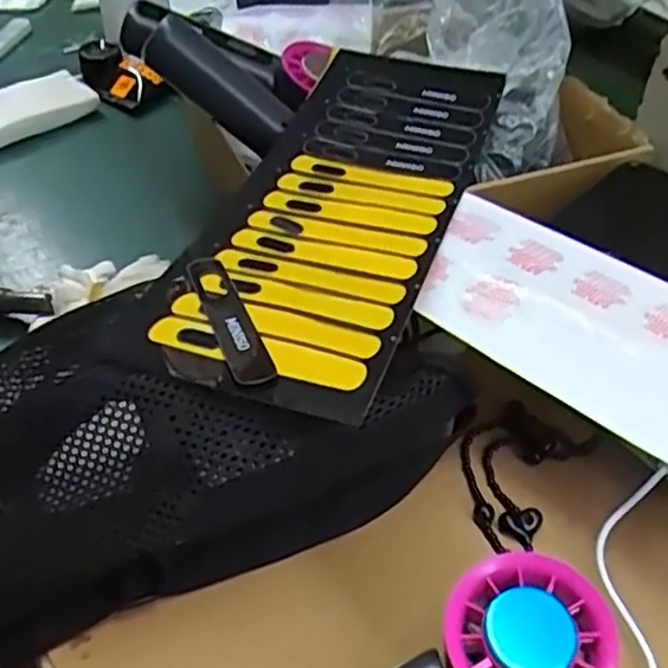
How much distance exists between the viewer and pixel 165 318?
12.30 inches

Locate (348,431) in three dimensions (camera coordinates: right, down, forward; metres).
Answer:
(0.006, 0.039, 0.295)

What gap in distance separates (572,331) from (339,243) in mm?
118

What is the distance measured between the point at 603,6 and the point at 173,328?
62.9 cm

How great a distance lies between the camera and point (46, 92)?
2.067 feet

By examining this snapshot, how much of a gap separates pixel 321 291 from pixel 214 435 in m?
0.083

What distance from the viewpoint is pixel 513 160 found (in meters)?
0.438

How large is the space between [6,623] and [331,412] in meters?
0.160

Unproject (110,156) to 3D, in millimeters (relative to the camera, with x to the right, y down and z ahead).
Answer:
(-176, -140, 585)

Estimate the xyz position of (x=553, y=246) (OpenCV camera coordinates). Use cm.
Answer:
(10.7, -4.2, 36.2)

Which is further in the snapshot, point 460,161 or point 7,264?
point 7,264

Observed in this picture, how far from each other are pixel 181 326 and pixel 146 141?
1.129 feet

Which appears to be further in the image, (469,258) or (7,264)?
(7,264)

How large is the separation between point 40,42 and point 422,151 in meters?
0.466

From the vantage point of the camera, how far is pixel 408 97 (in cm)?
47.1

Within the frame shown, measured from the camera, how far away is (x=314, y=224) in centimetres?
38.0

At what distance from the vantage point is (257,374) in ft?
0.934

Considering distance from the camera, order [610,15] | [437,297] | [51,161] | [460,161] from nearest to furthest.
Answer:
[437,297] < [460,161] < [51,161] < [610,15]

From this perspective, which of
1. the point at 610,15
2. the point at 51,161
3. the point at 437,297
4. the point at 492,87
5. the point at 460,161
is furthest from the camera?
the point at 610,15

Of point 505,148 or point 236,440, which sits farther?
point 505,148

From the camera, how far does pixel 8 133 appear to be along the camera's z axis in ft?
1.833

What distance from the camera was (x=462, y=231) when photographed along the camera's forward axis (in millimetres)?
373

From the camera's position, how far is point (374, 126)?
0.450 metres
